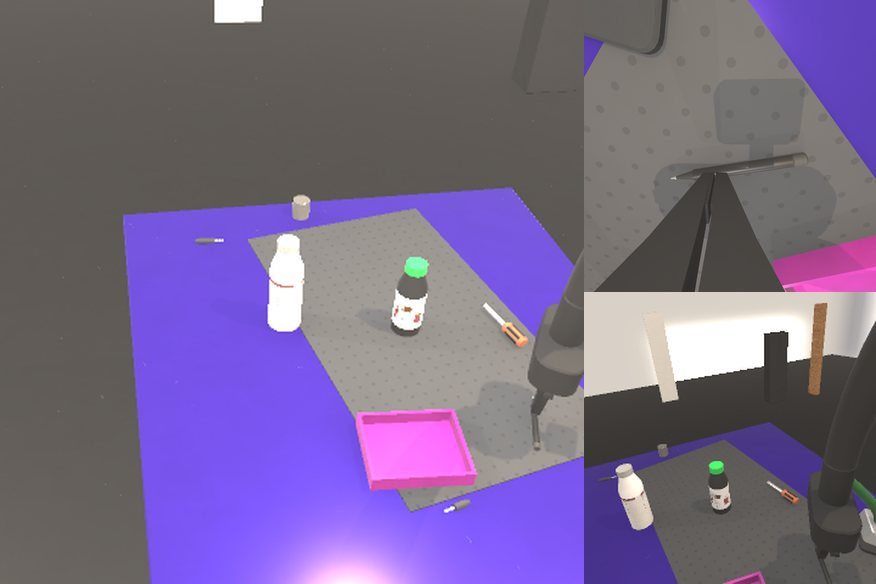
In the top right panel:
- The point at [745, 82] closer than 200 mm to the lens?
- yep
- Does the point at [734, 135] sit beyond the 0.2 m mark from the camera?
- nope
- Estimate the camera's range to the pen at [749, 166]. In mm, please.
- 97 mm
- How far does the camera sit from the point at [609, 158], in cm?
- 11.1 cm
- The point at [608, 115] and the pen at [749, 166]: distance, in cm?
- 9.8 cm
